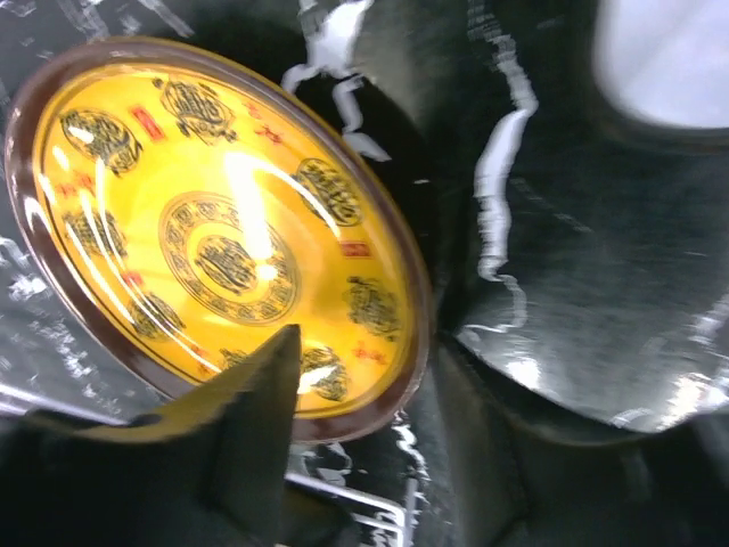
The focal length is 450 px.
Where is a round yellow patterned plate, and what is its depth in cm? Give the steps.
Position in the image: (194, 211)
Endpoints: (42, 68), (395, 410)
Span in pixels = sqrt((395 - 42)**2 + (410 - 68)**2) = 492 px
Real span ~ 14.6 cm
Depth = focal length * real span / span in pixels = 450 * 14.6 / 492 = 13.4 cm
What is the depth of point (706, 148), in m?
0.095
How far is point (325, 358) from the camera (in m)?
0.162
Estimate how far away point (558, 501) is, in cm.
5.6
